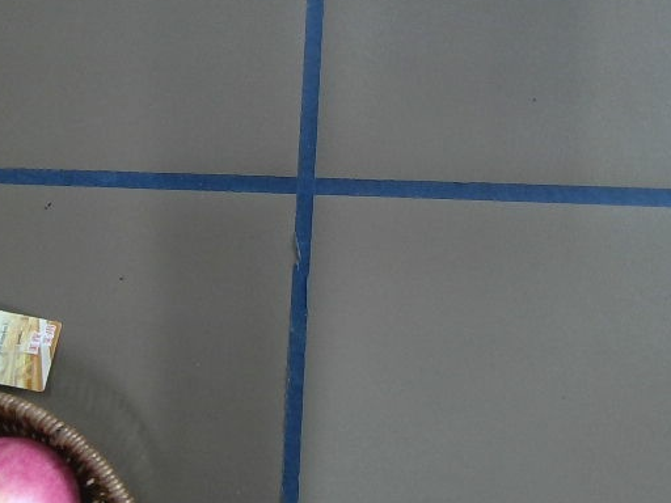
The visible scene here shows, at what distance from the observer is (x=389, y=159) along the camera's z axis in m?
0.347

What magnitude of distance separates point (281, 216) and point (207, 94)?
0.085 meters

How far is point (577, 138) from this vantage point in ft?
1.109

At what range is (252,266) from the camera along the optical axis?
1.163ft

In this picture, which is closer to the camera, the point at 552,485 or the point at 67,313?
the point at 552,485

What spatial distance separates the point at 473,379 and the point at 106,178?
0.806 ft

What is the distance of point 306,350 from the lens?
35.2 cm

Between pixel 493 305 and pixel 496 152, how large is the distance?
0.086 metres

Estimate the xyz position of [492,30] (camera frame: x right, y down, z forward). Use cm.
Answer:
(8.8, -12.5, 34.2)

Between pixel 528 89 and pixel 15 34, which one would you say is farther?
pixel 15 34

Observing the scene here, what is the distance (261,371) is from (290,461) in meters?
0.055

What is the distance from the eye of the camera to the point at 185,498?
1.175 feet

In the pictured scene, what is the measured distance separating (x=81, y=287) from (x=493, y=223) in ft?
0.807

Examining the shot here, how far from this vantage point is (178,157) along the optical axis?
0.359 meters

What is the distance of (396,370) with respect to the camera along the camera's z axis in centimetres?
34.7

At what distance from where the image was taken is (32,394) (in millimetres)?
363

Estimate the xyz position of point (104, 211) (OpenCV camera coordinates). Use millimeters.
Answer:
(-140, -24, 363)

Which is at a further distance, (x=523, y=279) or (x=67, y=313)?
(x=67, y=313)

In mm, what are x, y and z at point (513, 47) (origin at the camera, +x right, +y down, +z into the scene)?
(100, -114, 341)

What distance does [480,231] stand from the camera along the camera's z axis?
34.3 centimetres

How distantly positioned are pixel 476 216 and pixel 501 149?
40 millimetres
